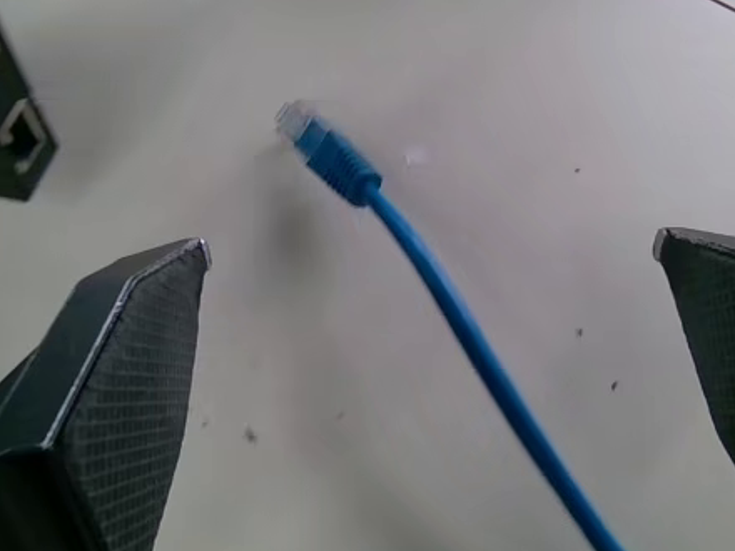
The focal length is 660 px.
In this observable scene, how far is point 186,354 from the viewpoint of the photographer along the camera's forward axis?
9.2cm

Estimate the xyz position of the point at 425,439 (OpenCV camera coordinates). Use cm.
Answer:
(1.1, 3.3, 13.3)

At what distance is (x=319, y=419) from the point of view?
139 mm

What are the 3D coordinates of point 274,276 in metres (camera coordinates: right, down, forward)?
(-0.022, 0.000, 0.155)

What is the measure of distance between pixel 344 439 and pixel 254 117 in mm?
92

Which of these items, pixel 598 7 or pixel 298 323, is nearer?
pixel 298 323

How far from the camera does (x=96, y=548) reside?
0.212ft

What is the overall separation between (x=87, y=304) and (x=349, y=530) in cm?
7.7

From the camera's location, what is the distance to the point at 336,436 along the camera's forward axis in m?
0.137

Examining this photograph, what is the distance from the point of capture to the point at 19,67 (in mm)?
155

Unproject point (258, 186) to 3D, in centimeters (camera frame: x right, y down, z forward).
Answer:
(-2.8, -2.3, 16.8)

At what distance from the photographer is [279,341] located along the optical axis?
147mm

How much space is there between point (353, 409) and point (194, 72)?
0.366 feet

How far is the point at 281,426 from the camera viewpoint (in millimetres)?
139

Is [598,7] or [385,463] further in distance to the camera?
[598,7]

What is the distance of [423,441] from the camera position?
0.438ft

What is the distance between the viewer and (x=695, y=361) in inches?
3.74

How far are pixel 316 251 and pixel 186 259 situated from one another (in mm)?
66

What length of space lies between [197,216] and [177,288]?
0.260 feet

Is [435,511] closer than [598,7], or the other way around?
[435,511]

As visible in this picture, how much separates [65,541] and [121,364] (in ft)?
0.057
